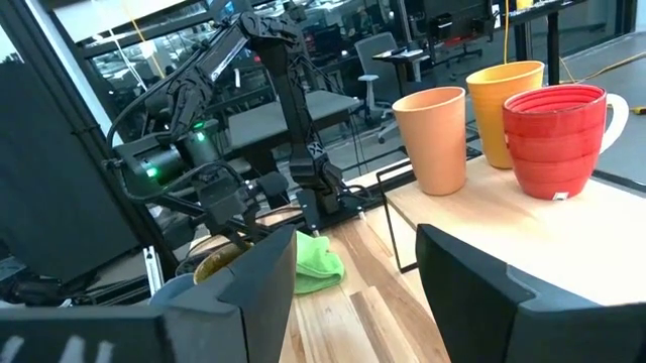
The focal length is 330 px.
From the camera's angle, does the tan cup @ (429, 111) head right if it's pushed away from the handle @ (616, 100)? -> No.
To place a caption next to the red mug @ (557, 137) inside the gap between the red mug @ (557, 137) and the gripper, should it sit to the left or right of the red mug @ (557, 137)? -> Left.
If a cursor moved straight across the picture from right to left, would it pass the tan cup @ (429, 111) before the handle @ (616, 100)? -> No.
Seen from the wrist camera, if the arm fetches the red mug @ (557, 137) and brings it back to the gripper's starting point, is the trip back a move to the left? -> Yes.
